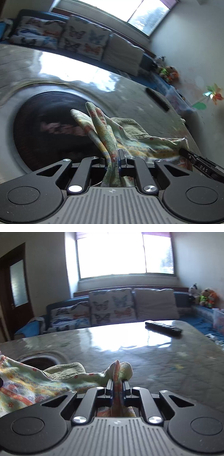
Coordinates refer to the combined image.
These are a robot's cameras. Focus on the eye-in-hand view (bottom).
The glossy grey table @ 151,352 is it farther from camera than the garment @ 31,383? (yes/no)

Yes.

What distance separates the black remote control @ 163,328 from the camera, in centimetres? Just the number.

45.2

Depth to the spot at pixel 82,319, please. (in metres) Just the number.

1.673

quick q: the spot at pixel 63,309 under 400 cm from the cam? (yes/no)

Yes.

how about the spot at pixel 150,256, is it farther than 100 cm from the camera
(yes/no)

Yes.

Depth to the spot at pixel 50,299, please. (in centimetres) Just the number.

185.2

